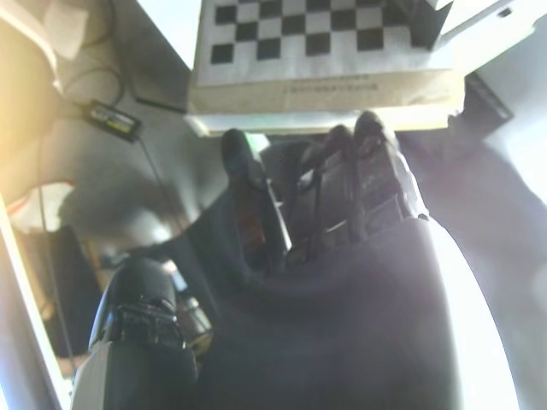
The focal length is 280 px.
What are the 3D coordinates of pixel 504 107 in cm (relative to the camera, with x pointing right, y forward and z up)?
(31.7, 41.5, 16.6)

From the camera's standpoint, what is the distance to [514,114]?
41.9 centimetres

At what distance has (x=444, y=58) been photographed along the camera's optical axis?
0.153 meters

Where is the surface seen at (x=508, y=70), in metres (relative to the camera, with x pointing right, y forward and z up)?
(0.299, 0.384, 0.206)

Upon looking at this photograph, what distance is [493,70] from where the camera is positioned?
1.325 ft

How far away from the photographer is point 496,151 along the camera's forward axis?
1.636 feet

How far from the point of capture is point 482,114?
0.420m

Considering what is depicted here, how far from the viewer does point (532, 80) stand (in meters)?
0.363

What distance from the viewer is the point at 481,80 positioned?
42.3 cm

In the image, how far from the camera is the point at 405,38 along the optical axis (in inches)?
6.20

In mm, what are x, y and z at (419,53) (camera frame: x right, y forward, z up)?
(70, 155, 91)

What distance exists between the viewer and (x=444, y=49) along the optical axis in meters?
0.154
